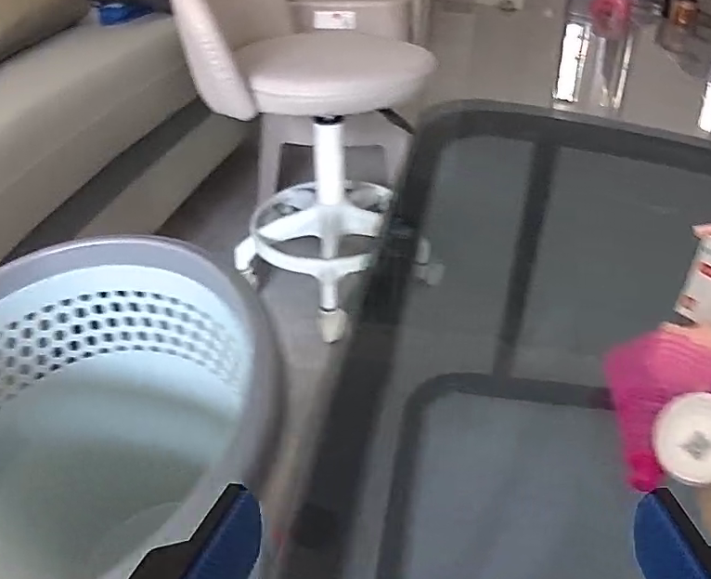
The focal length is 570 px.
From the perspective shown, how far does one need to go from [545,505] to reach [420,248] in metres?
0.20

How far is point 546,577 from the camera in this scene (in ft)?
0.67

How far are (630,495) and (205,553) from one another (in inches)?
8.59

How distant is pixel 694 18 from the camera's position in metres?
3.96

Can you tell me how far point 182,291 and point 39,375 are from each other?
0.14 meters

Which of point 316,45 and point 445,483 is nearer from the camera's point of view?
point 445,483

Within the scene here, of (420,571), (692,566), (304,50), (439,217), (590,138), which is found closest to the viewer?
(692,566)

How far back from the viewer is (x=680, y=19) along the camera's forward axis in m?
3.98

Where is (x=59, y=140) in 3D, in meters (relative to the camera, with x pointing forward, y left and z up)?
(0.639, 0.381, 0.192)

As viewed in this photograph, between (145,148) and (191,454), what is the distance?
611mm

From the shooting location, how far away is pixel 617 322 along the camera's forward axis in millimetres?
330

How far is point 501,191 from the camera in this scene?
0.46 m

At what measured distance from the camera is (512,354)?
0.31m

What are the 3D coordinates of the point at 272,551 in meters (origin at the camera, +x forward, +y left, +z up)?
(0.213, 0.037, -0.105)

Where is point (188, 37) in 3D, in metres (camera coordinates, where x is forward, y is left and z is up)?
(0.683, 0.230, 0.333)

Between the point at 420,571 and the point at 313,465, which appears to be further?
the point at 313,465

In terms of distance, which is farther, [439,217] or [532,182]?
[532,182]

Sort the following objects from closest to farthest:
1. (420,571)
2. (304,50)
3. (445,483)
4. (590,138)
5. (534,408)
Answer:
(420,571), (445,483), (534,408), (590,138), (304,50)

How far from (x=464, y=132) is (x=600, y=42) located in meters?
3.35

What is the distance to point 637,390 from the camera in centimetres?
23.7

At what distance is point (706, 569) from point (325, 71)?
2.580ft

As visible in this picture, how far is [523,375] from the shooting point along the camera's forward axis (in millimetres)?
296

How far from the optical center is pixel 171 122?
3.104 ft
